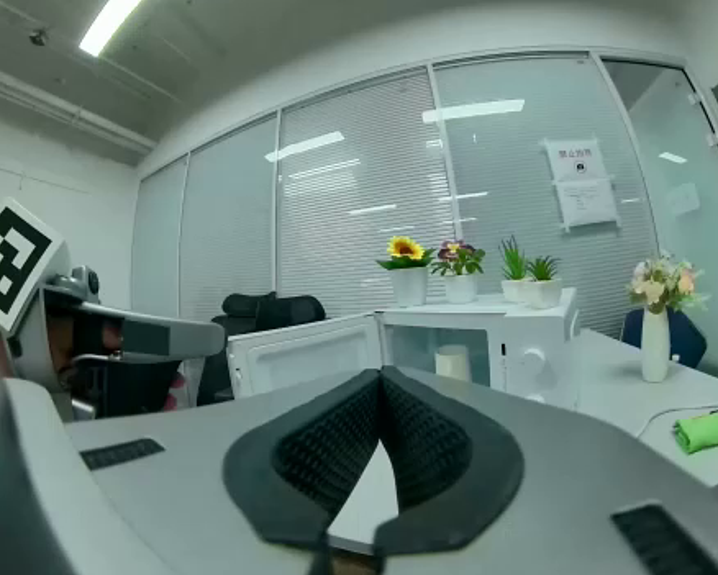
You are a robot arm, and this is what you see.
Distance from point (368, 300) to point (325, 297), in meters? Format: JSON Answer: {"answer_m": 0.25}
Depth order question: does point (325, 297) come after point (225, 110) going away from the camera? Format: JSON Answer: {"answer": false}
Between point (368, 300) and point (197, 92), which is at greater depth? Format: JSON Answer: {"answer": "point (197, 92)"}
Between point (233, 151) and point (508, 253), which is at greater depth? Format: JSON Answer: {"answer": "point (233, 151)"}
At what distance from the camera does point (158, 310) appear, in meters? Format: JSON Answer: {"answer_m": 2.05}
